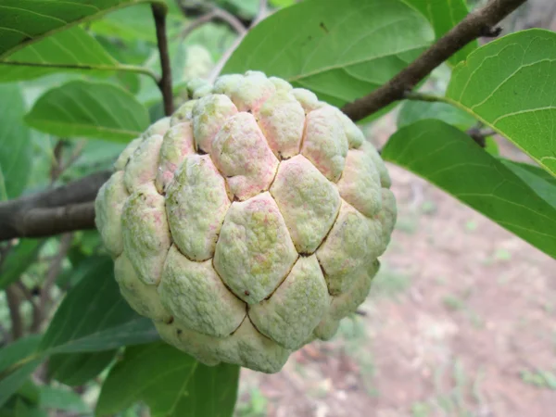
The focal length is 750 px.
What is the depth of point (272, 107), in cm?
21.0
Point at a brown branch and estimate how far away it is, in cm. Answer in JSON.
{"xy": [163, 58], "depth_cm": 26.1}
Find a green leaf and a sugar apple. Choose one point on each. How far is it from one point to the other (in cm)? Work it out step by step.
Green leaf: pixel (89, 112), depth ≈ 29.4 cm
Sugar apple: pixel (246, 221), depth ≈ 19.9 cm
Gap across the image ≈ 7.8 cm
Depth gap = 29.4 - 19.9 = 9.5 cm
Straight-line distance = √(gap across the image² + depth gap²) = √(7.8² + 9.5²) = 12.3 cm
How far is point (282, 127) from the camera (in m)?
0.207
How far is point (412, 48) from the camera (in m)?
0.250
